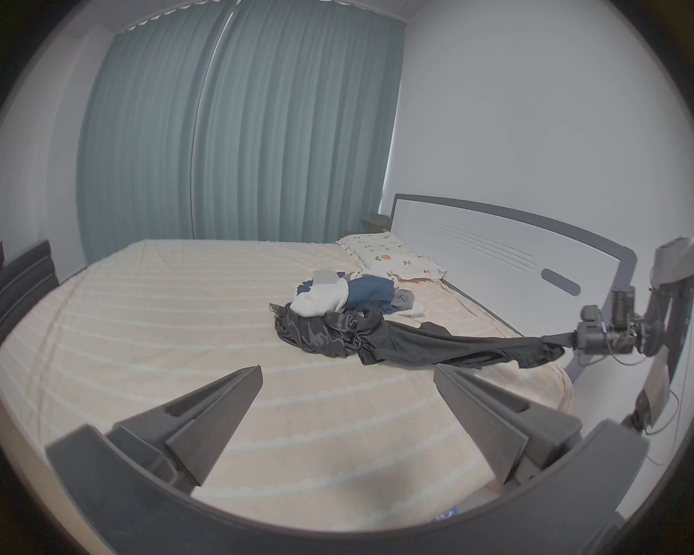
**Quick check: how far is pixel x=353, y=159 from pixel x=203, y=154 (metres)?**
1.28 m

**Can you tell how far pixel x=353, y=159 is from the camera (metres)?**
1.50 m

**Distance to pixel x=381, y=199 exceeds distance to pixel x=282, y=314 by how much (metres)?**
1.23 m

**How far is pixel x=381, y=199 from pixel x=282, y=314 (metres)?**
1.58 m

